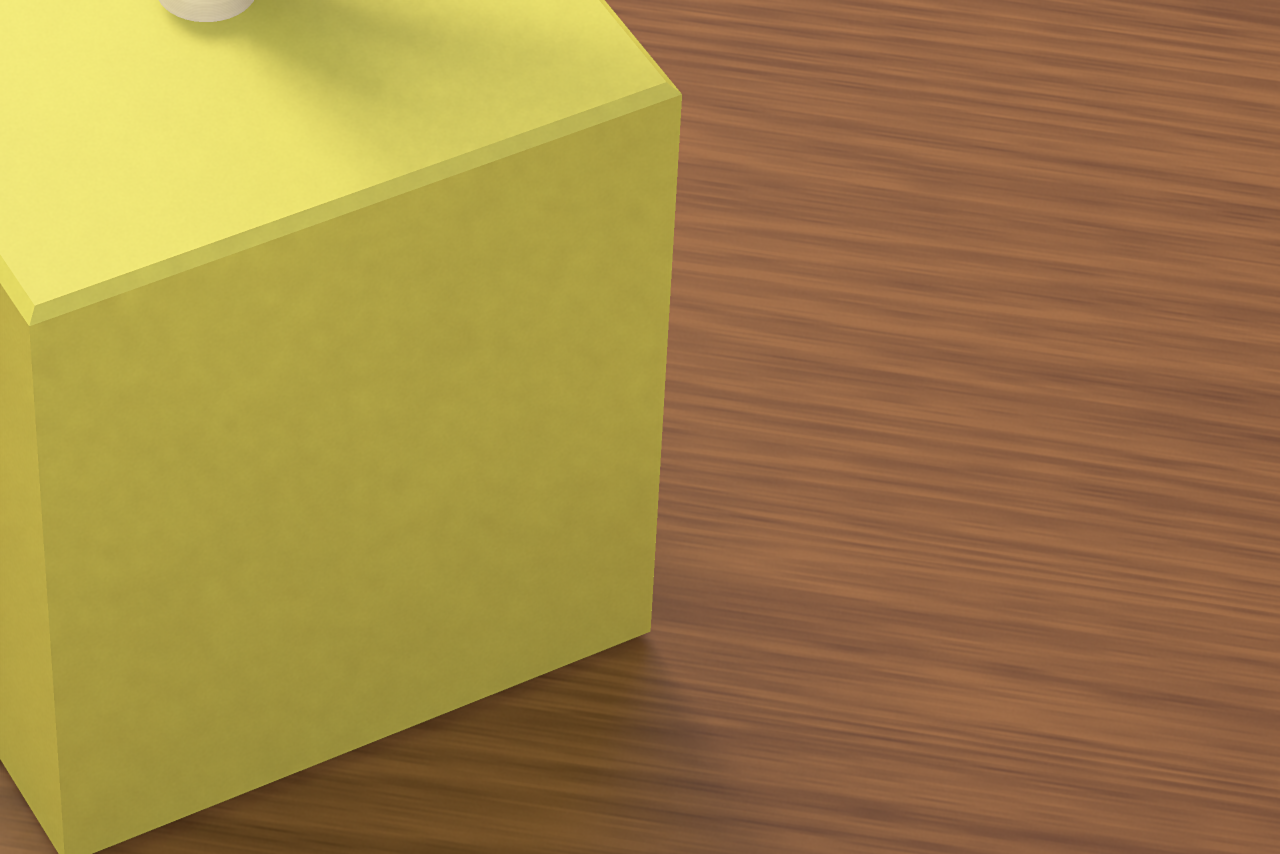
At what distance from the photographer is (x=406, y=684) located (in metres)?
0.942

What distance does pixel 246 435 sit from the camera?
2.863 ft

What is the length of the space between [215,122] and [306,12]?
0.102 ft

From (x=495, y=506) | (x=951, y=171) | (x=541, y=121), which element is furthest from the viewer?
(x=951, y=171)

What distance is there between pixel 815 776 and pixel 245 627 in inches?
4.46

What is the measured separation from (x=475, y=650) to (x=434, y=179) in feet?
0.402

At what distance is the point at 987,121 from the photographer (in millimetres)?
1073

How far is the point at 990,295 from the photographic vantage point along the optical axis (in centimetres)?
103.8

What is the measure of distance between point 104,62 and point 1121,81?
0.943 feet

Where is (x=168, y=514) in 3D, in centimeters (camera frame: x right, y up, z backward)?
(-8.0, -1.5, -87.6)

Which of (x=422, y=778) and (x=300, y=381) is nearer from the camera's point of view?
(x=300, y=381)

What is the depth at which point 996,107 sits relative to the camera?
1076 mm

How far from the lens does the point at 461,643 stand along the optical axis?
94.2 cm

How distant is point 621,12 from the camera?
109.3 cm

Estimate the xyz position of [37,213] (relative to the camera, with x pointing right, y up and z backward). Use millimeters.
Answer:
(-98, 35, -843)

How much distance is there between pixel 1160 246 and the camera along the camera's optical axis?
1.049 metres

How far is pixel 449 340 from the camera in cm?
88.3

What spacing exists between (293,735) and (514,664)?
4.6 centimetres

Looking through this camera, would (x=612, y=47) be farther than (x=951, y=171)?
No

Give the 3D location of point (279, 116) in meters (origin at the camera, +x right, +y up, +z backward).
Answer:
(-0.060, 0.052, -0.861)

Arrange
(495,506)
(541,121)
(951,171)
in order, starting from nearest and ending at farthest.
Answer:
(541,121) → (495,506) → (951,171)

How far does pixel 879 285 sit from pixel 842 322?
0.013 m
